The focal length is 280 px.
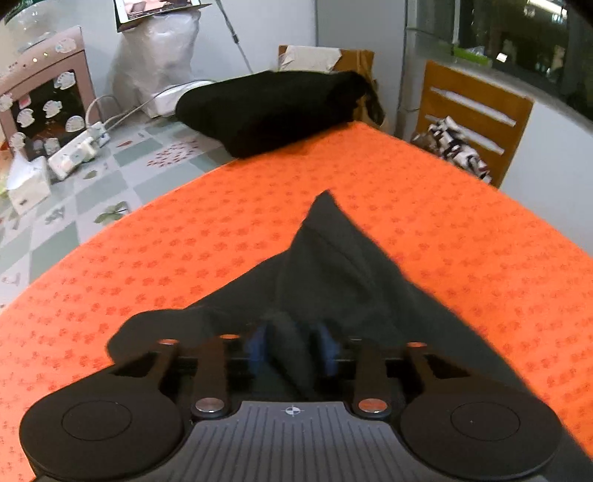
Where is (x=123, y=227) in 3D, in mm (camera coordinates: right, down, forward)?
(-201, -38, 285)

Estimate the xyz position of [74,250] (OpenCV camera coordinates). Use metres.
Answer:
(-0.267, -0.010, 0.263)

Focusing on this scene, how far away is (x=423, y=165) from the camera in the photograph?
0.359 metres

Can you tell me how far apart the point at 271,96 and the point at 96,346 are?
0.356 m

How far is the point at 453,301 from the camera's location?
0.660 ft

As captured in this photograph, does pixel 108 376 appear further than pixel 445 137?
No

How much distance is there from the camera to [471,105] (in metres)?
0.683

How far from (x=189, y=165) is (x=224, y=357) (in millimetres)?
370

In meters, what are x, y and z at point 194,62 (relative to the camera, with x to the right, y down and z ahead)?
(-0.363, -0.721, 0.785)

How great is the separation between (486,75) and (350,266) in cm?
164.9

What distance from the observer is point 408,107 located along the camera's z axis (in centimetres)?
98.0

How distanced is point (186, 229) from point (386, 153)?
0.303m

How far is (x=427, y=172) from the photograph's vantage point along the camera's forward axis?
1.136 ft

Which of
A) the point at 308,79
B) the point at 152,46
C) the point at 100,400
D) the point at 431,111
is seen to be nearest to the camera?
the point at 100,400

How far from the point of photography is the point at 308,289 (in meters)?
0.162

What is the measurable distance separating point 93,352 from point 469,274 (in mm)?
337

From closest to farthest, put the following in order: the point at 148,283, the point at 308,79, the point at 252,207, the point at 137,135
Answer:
the point at 148,283 → the point at 252,207 → the point at 308,79 → the point at 137,135

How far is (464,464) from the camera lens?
1.40 inches

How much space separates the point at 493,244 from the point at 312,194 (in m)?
0.213

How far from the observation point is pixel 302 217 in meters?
0.280

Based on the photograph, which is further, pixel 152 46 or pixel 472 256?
pixel 152 46

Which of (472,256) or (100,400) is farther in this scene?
(472,256)

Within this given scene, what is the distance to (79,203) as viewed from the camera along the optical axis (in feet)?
1.126
